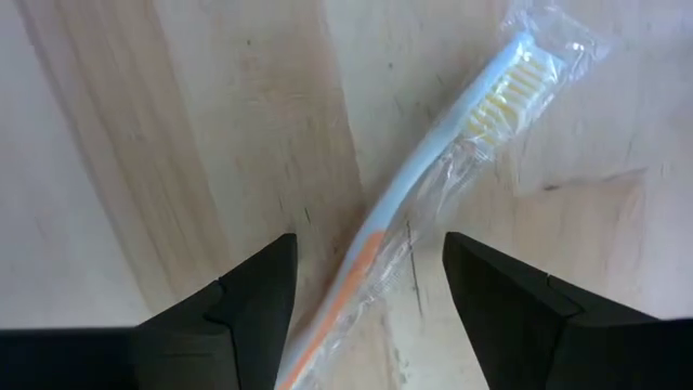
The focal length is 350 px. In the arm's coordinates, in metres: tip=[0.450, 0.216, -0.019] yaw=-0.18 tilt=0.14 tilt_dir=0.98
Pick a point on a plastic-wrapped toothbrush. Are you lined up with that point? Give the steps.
Plastic-wrapped toothbrush: at (434, 172)
Going straight down, the gripper lands at: (378, 251)
Gap right in the picture ≈ 0.015 m
Gap up in the picture ≈ 0.025 m
Picture right, in the arm's axes = (cos(yaw), sin(yaw)) = (cos(-0.18), sin(-0.18)) = (0.984, -0.179)
Picture up, in the arm's axes = (-sin(yaw), cos(yaw)) = (0.179, 0.984)
Move = gap right × picture right + gap up × picture up = 0.015 × (0.984, -0.179) + 0.025 × (0.179, 0.984) = (0.019, 0.022) m
Goal = tip + move = (0.450, 0.216) + (0.019, 0.022) = (0.469, 0.238) m
Length of the move = √(0.019² + 0.022²) = 0.029 m
Lined up (within 0.02 m)? 0.029 ≥ 0.02, so no
